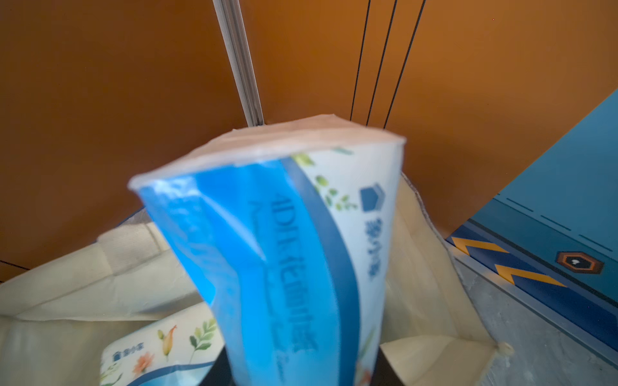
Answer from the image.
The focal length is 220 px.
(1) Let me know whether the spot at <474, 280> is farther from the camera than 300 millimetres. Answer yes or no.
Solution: Yes
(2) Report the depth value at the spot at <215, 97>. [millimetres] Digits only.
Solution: 597
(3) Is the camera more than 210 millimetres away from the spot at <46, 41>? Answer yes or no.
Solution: Yes
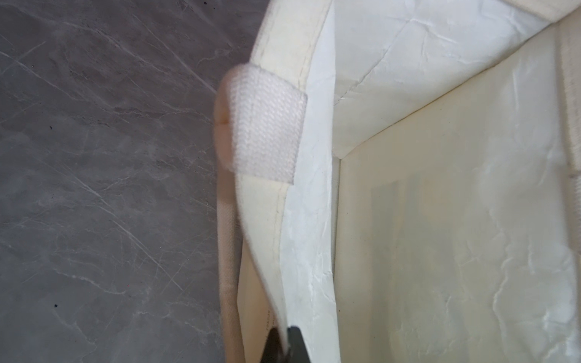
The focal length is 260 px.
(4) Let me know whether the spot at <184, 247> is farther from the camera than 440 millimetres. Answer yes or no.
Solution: No
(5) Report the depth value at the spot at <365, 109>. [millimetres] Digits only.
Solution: 236
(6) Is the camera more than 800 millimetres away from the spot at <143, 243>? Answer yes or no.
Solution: No
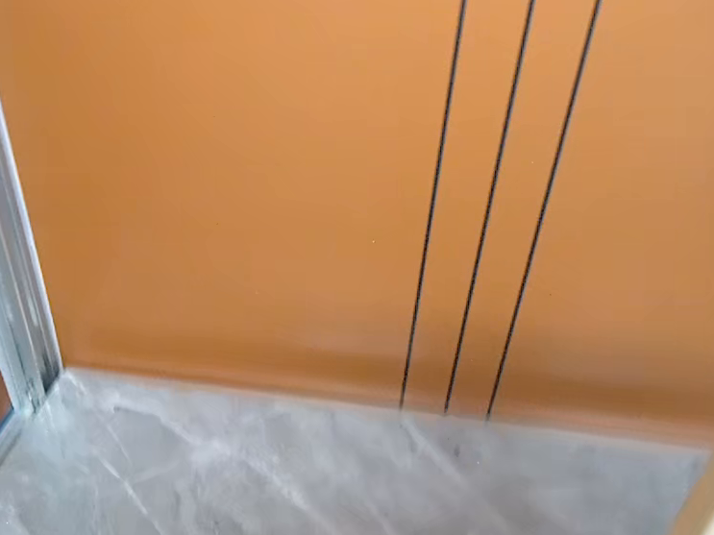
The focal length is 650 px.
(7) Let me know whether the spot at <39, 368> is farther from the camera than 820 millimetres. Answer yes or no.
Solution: No
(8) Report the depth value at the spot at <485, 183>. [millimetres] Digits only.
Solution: 475
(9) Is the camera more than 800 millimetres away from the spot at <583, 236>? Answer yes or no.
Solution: No
